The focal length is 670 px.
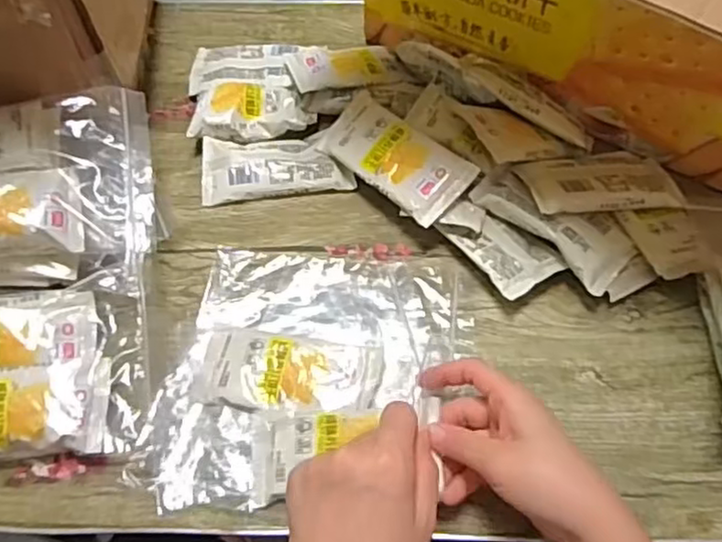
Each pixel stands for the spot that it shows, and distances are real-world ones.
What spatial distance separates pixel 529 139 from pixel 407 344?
0.672 ft

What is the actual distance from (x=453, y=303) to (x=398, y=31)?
29.9 cm

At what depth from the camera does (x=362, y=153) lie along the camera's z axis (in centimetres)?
57.9

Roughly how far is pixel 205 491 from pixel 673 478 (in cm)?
32.8

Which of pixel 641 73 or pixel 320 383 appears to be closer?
pixel 320 383

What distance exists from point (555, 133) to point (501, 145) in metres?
0.06

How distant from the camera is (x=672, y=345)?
0.52 m

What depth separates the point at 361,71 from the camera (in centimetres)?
63.0

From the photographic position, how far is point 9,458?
48.0cm

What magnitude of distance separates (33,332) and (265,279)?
0.18 meters

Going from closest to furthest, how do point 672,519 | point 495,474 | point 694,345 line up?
point 495,474 → point 672,519 → point 694,345

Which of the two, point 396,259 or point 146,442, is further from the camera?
point 396,259

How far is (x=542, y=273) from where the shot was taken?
53.0 centimetres

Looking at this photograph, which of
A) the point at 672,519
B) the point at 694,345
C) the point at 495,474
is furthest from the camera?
the point at 694,345

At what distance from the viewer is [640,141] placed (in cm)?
59.4

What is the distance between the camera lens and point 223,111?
61.2 cm

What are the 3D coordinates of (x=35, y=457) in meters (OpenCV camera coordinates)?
(-0.239, 0.137, 0.490)

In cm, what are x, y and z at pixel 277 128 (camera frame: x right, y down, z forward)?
(-7.7, -13.1, 61.3)

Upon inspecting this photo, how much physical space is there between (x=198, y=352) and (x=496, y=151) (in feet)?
0.93

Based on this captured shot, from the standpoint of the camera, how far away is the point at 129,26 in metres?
0.57

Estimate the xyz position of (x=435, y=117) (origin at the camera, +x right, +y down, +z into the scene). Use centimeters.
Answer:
(6.5, -13.3, 58.0)

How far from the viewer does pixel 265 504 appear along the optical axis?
465 millimetres

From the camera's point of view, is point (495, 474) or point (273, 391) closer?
point (495, 474)
